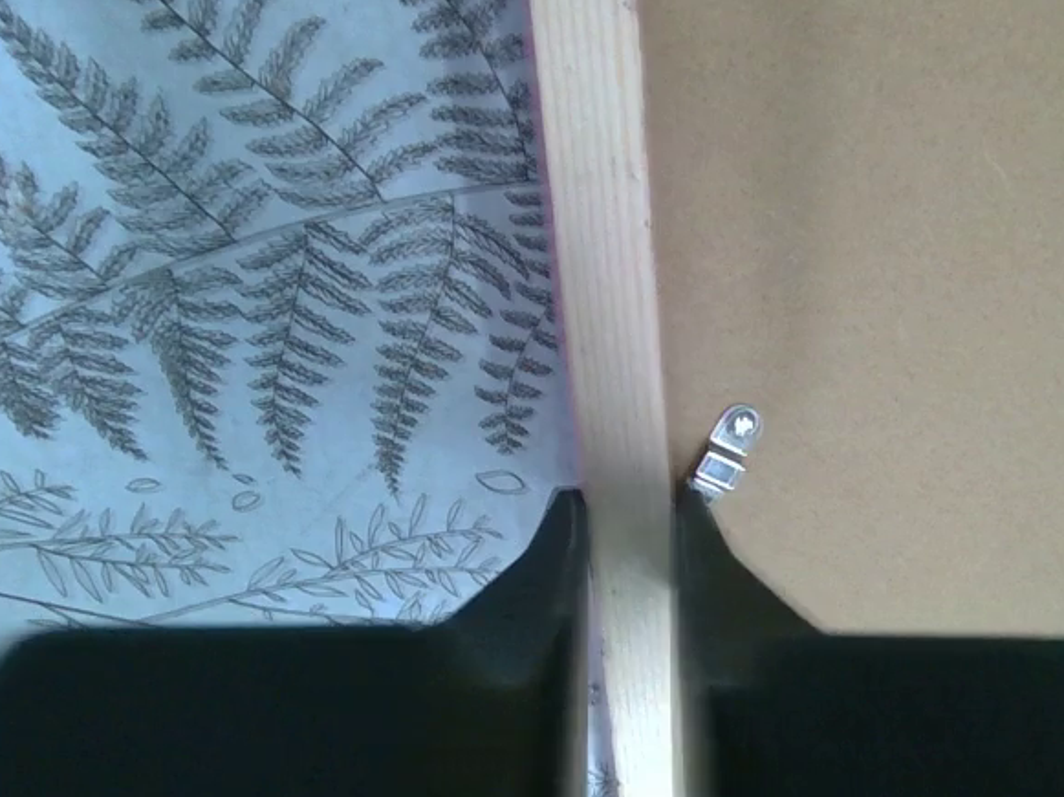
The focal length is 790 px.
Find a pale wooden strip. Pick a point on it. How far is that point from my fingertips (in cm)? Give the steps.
Where the fingertips would meet: pixel (638, 500), depth ≈ 14.9 cm
Pale wooden strip: pixel (616, 253), depth ≈ 12.7 cm
Ahead = object depth - fingertip depth = 12.7 - 14.9 = -2.2 cm
Right of the fingertips ≈ -0.3 cm
Down from the fingertips ≈ -4.2 cm
Total distance = sqrt(ahead^2 + right^2 + down^2) = sqrt((-2.2)^2 + (-0.3)^2 + (-4.2)^2) = 4.8 cm
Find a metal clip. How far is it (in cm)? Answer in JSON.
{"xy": [740, 424], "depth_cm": 15.5}
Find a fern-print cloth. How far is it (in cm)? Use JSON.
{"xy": [222, 420], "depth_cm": 13.8}
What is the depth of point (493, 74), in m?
0.129
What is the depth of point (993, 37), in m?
0.137
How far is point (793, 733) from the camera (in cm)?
3.1
